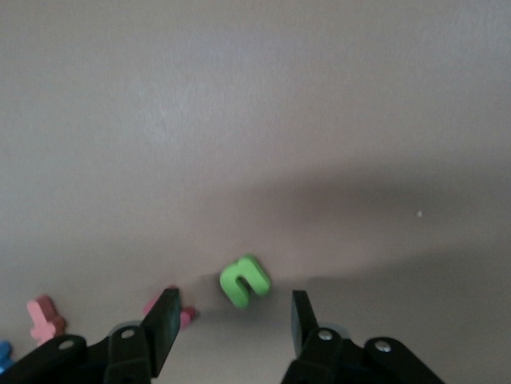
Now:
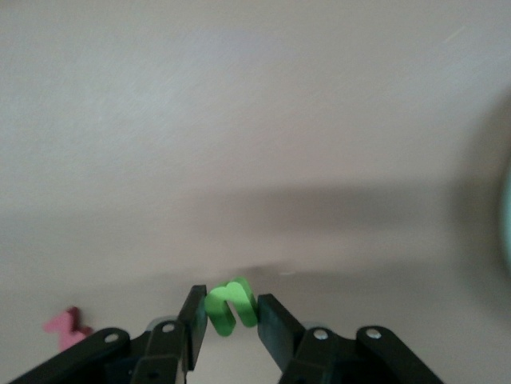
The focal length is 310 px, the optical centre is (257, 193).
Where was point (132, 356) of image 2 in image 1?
on the gripper
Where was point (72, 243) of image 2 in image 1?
[162, 212]
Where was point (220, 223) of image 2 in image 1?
[332, 163]
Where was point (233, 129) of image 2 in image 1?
[335, 45]
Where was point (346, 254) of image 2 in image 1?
[496, 180]
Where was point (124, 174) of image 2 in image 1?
[212, 122]
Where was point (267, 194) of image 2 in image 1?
[387, 119]
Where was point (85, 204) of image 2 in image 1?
[171, 164]
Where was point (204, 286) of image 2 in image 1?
on the gripper
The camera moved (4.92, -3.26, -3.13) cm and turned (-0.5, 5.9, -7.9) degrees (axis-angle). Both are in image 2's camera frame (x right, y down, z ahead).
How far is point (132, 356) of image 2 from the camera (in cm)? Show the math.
In image 1: it moves with the camera, so can't triangulate
Depth by eye ≈ 10.7 cm
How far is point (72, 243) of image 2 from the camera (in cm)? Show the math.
In image 1: (162, 212)
Lens distortion: small
With the camera's turn undone = (162, 212) rotated by (0.5, -5.9, 7.9) degrees = (124, 194)
Shift in x = 124 - 72 = 52 px
Pixels from centre = 124 - 257 = -133 px
Depth = (focal length * move right - pixels from centre * move ahead) / shift = (310 * 4.92 - (-133) * (-3.13)) / 52 = (1525.2 - 416.29) / 52 = 1108.91 / 52 = 21.3 cm
